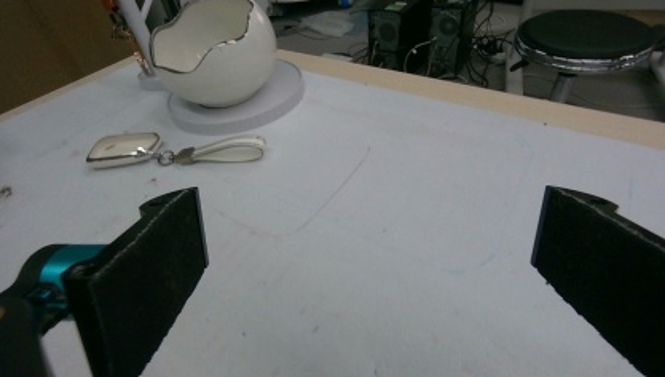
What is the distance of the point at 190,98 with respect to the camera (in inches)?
14.54

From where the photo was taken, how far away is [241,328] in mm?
216

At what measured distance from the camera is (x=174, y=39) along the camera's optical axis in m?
0.400

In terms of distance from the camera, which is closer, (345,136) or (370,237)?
(370,237)

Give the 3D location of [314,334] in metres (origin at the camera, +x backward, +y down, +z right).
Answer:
(-0.209, 0.088, -0.011)

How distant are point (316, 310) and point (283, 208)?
0.314ft

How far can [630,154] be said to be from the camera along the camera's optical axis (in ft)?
0.955

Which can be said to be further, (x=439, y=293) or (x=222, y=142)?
(x=222, y=142)

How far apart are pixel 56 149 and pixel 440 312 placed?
0.438m

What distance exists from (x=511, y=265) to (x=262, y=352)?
0.167 metres

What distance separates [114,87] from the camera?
0.500m

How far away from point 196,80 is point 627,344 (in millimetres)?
360

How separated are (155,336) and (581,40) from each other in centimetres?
113.8

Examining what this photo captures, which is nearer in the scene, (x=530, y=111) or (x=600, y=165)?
(x=600, y=165)

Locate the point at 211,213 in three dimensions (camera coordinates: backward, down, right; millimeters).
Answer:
(-291, 21, -102)

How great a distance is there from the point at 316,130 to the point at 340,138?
3.0 centimetres

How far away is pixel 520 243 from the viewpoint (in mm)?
239

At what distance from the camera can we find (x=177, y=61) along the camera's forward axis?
1.318 ft

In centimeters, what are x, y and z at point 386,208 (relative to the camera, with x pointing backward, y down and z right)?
(-27.5, 1.6, 4.3)

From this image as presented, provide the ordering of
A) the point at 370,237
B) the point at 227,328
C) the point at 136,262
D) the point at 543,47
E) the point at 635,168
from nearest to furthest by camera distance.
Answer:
the point at 136,262 < the point at 227,328 < the point at 370,237 < the point at 635,168 < the point at 543,47

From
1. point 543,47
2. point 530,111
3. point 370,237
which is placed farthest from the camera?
point 543,47

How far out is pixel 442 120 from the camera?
35.3cm

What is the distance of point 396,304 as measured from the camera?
0.713ft
